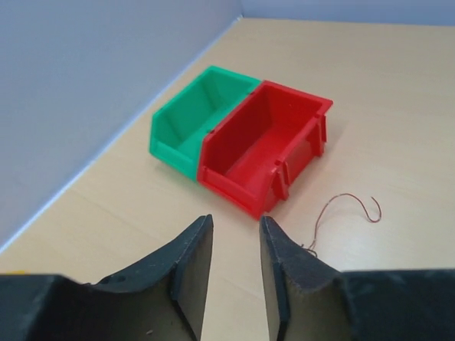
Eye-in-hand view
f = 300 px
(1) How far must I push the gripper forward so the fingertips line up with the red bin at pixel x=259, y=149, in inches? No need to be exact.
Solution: Around 10 in to go.
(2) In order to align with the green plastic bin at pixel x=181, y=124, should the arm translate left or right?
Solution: From what I can see, left.
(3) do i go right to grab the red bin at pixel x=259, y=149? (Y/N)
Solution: Y
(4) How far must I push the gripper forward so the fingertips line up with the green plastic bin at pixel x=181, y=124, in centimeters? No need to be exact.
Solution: About 32 cm, forward only.
